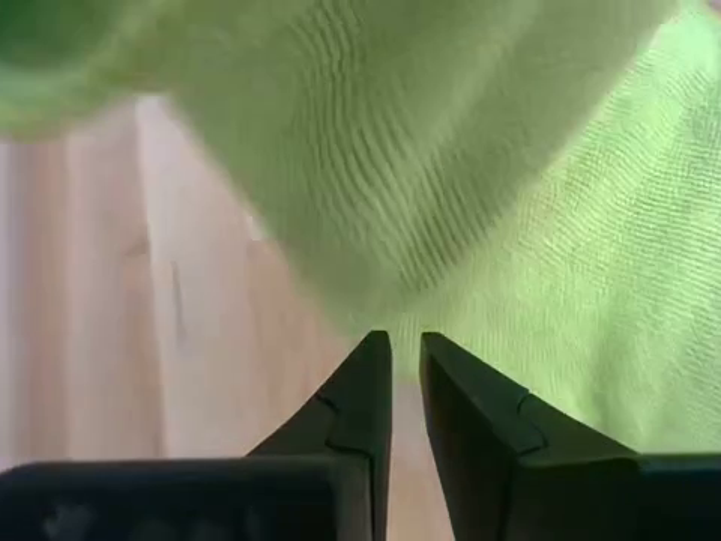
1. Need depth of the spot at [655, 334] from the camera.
about 11.4 cm
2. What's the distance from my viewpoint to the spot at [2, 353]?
about 21.6 cm
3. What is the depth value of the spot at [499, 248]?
about 13.3 cm
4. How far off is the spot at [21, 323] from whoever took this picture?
about 21.8 cm
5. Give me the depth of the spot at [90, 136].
about 24.2 cm
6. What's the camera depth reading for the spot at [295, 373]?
about 17.5 cm
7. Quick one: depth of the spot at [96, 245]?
about 21.9 cm
